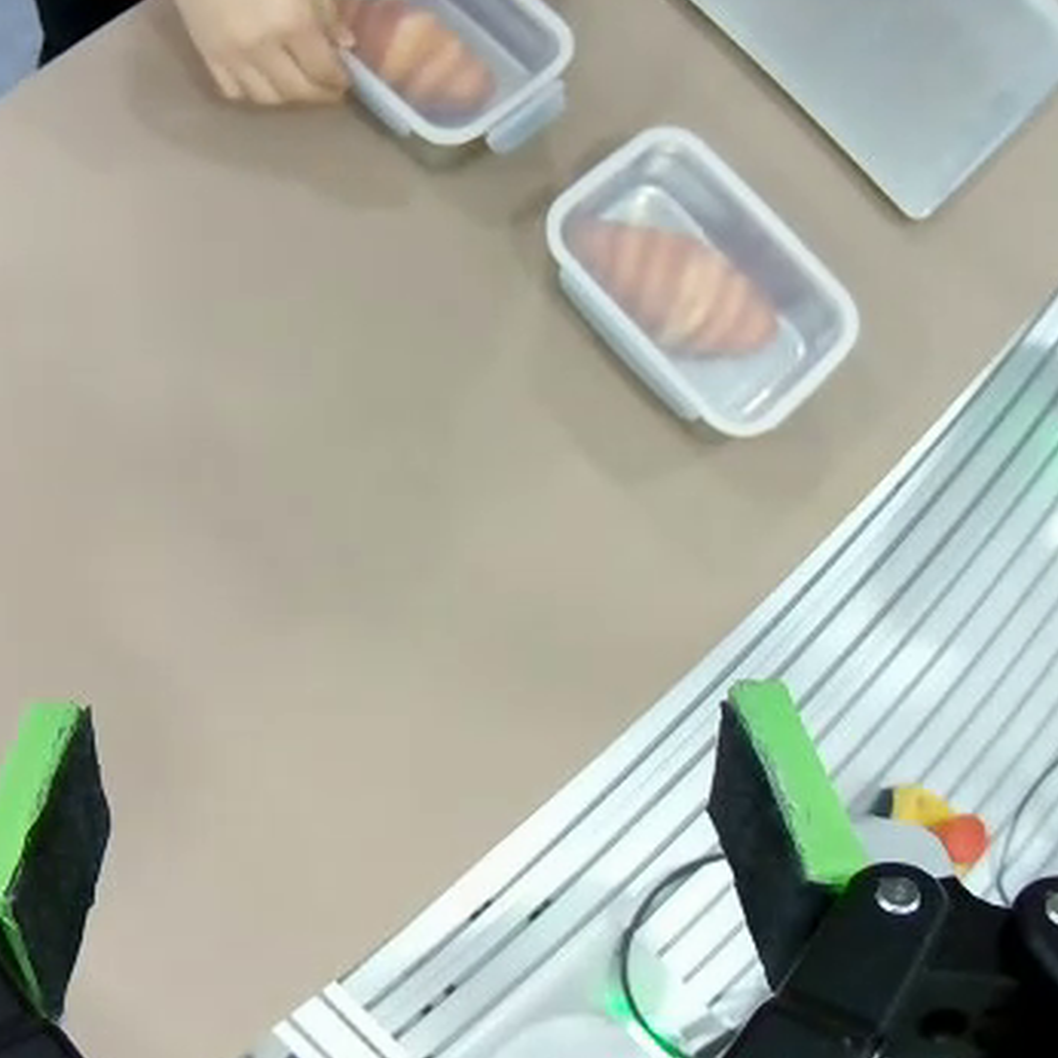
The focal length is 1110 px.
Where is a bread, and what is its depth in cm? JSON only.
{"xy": [665, 276], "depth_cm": 68.5}
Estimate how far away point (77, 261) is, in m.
0.70
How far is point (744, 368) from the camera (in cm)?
70.7
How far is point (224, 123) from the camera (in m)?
0.73
